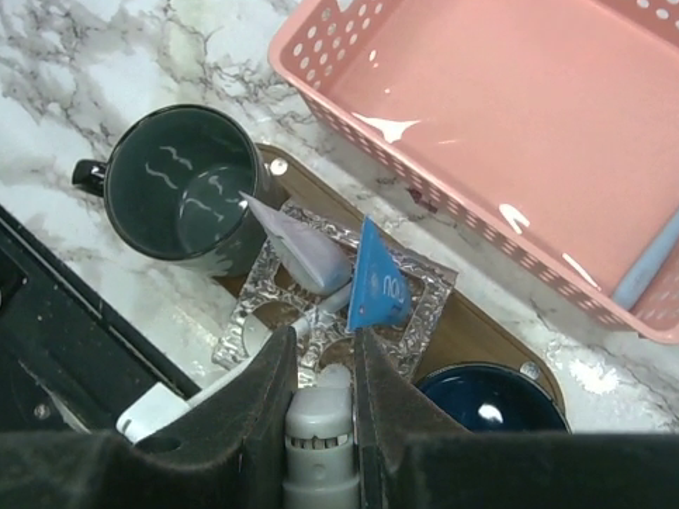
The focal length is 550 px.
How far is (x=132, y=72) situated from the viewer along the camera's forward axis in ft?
1.50

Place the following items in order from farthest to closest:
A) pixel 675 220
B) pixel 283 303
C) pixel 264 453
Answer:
1. pixel 675 220
2. pixel 283 303
3. pixel 264 453

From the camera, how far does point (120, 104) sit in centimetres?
45.5

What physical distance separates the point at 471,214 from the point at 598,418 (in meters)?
0.16

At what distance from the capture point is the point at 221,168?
38.9cm

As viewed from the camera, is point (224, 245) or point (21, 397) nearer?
point (224, 245)

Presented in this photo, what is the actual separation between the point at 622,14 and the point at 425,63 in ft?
0.47

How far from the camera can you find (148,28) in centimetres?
46.3

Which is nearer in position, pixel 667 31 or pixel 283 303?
pixel 283 303

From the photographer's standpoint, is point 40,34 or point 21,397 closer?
point 21,397

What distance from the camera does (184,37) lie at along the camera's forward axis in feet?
1.50

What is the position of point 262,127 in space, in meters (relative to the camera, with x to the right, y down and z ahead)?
(-0.060, -0.098, 0.431)

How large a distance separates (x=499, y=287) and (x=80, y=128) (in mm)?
356

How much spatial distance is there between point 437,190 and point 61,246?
0.30 m

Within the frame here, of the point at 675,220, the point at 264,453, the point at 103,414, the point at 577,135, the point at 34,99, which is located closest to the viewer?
the point at 264,453

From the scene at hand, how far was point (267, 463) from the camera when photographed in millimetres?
80

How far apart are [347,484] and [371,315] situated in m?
0.13

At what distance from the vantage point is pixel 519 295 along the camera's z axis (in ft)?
1.23

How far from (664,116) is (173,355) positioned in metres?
0.39

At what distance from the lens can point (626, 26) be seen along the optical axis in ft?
1.29

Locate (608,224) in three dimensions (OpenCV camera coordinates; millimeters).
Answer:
(184, -21, 372)

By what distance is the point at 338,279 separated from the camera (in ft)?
0.79

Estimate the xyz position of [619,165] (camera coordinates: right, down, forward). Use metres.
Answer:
(0.195, -0.062, 0.378)
